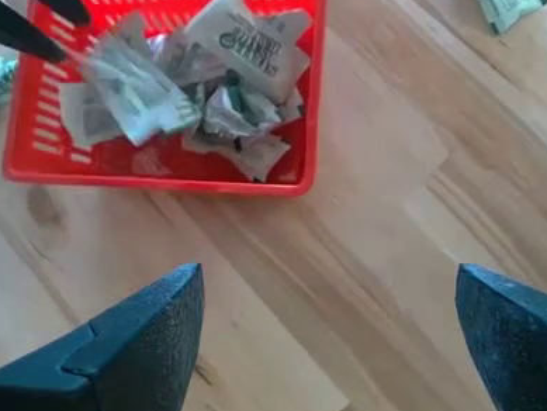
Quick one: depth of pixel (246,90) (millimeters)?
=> About 245 millimeters.
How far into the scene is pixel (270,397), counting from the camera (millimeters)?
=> It's 244 millimeters away.
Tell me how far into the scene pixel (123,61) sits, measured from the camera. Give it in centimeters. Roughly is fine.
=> 25 centimeters or so.
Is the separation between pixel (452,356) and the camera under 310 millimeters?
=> Yep
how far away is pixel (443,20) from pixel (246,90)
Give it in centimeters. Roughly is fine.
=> Around 12 centimeters.
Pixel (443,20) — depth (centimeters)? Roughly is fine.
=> Pixel (443,20) sits about 25 centimeters away.
